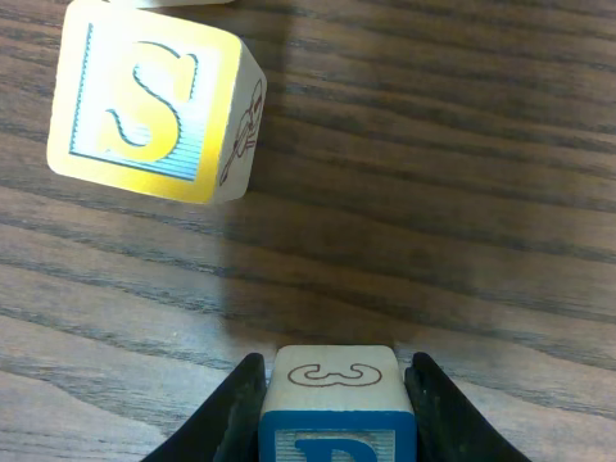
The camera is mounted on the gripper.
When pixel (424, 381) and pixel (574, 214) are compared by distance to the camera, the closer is pixel (424, 381).
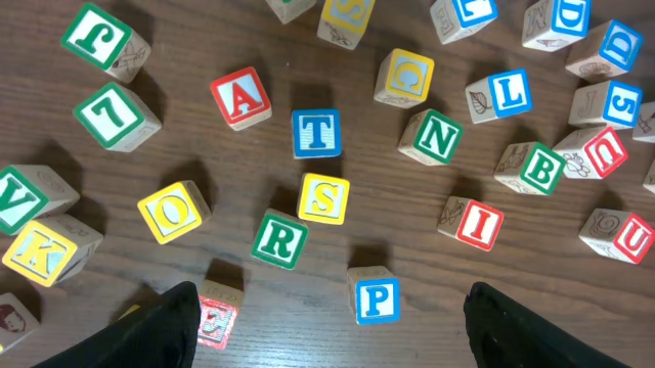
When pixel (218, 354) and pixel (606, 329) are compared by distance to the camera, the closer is pixel (218, 354).
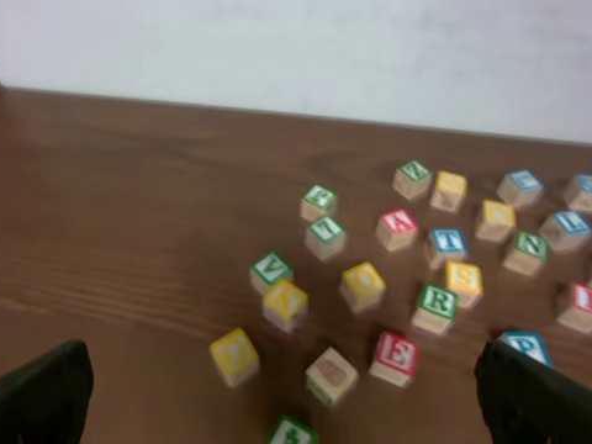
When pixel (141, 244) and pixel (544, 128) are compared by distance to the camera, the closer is pixel (141, 244).
